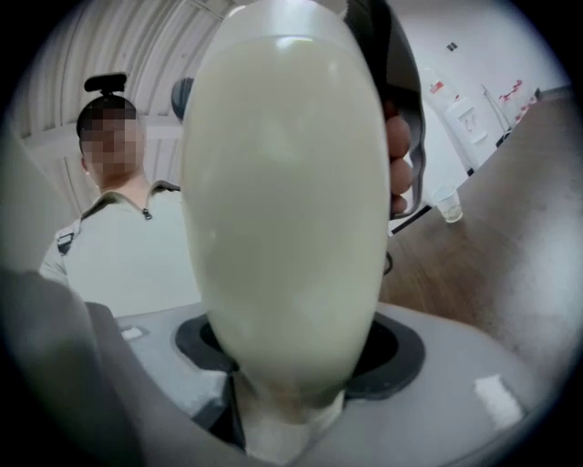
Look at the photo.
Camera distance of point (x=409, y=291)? Approx. 26 cm.
